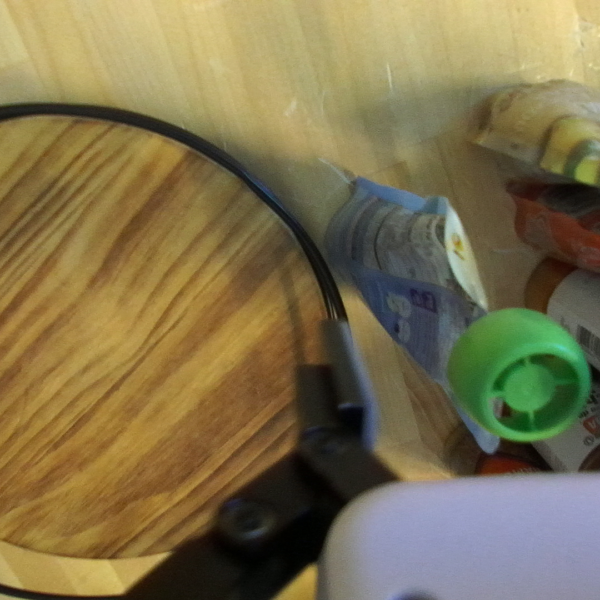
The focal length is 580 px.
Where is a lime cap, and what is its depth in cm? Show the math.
Location: (520, 380)
Edges: (470, 325), (569, 424)
Size in the image = √((569 - 470)² + (424 - 325)²) = 140 px
Real size ≈ 3.3 cm
Distance from the camera = focal length × real size / size in the image = 580 × 3.3 / 140 = 13.7 cm
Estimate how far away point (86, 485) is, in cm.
29.6
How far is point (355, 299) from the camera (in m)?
0.289
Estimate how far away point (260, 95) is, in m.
0.255
